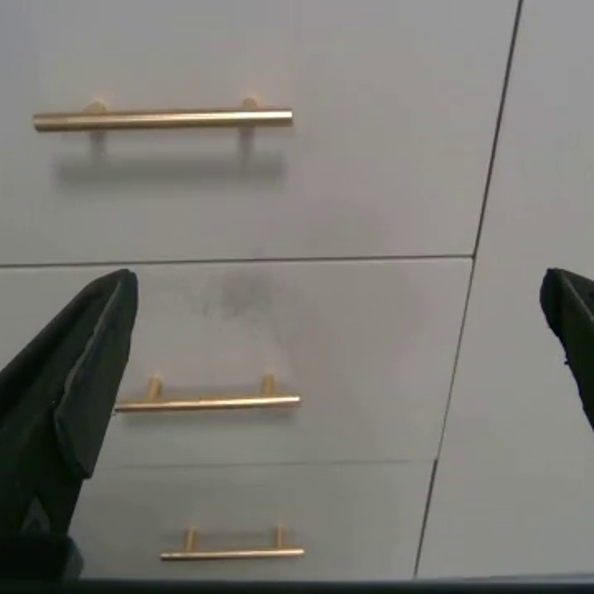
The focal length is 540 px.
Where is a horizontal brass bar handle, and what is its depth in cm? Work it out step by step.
Location: (94, 121)
Edge pixels: (33, 120), (290, 112)
Size in pixels = √((290 - 33)² + (120 - 112)²) = 257 px
Real size ≈ 14.1 cm
Depth = focal length × real size / size in pixels = 540 × 14.1 / 257 = 29.6 cm
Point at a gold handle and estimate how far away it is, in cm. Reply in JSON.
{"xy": [281, 551], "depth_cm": 57.1}
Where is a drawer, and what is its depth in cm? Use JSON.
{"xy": [355, 183], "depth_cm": 34.7}
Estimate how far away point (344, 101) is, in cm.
31.6
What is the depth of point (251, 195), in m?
0.348
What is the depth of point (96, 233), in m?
0.358
